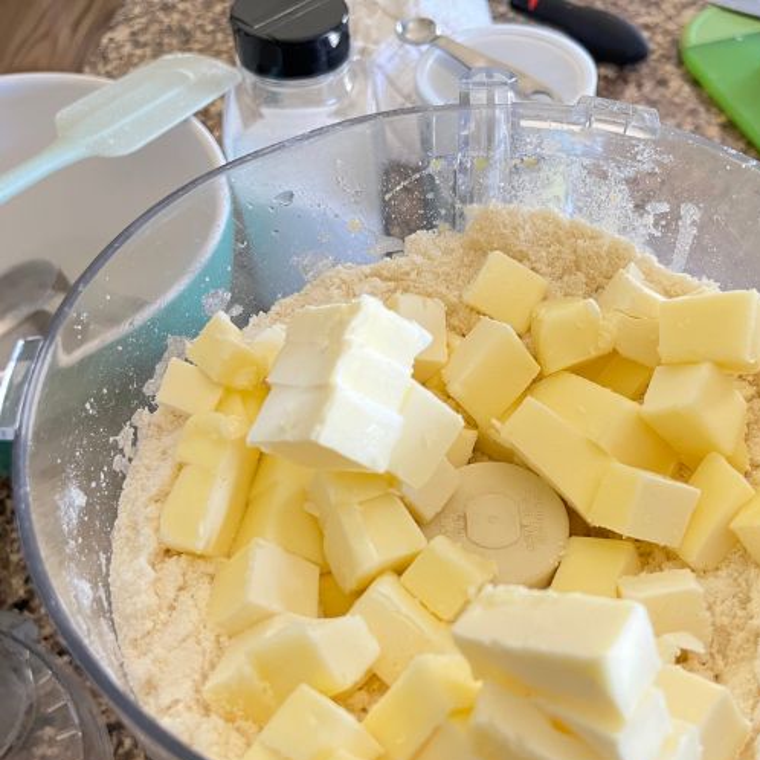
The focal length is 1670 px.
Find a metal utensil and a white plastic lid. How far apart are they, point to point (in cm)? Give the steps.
Metal utensil: pixel (466, 54), depth: about 71.3 cm
White plastic lid: pixel (513, 52), depth: about 73.6 cm
Gap across the image: about 2.2 cm
Depth gap = 73.6 - 71.3 = 2.3 cm
Total distance = sqrt(gap across the image^2 + depth gap^2) = sqrt(2.2^2 + 2.3^2) = 3.2 cm
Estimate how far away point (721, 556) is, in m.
0.50
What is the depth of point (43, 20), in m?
0.82
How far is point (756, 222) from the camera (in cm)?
56.8
